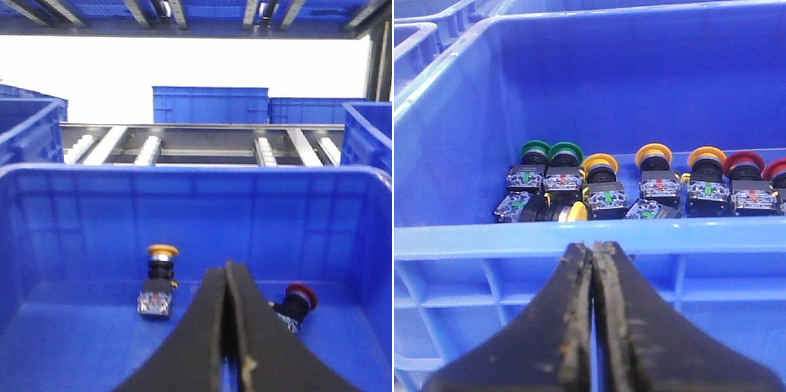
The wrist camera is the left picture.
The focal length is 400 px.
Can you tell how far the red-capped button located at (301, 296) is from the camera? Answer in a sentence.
The distance between the lens and the red-capped button located at (301, 296) is 41.7 cm.
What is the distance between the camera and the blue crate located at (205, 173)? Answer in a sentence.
The blue crate located at (205, 173) sits 42.4 cm from the camera.
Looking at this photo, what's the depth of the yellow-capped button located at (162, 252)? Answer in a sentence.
The z-distance from the camera to the yellow-capped button located at (162, 252) is 44.7 cm.
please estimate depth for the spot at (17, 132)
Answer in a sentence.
From the look of it, the spot at (17, 132) is 54.4 cm from the camera.
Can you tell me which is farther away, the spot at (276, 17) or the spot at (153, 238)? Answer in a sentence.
Of the spot at (276, 17) and the spot at (153, 238), the more remote from the camera is the spot at (276, 17).
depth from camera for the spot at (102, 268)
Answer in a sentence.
From the lens, the spot at (102, 268) is about 48.7 cm away.
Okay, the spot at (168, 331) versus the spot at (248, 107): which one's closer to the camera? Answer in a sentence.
Comparing the spot at (168, 331) and the spot at (248, 107), the smaller distance from the camera belongs to the spot at (168, 331).
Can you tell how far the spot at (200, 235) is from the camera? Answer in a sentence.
Along the camera's viewing axis, the spot at (200, 235) is 45.7 cm out.
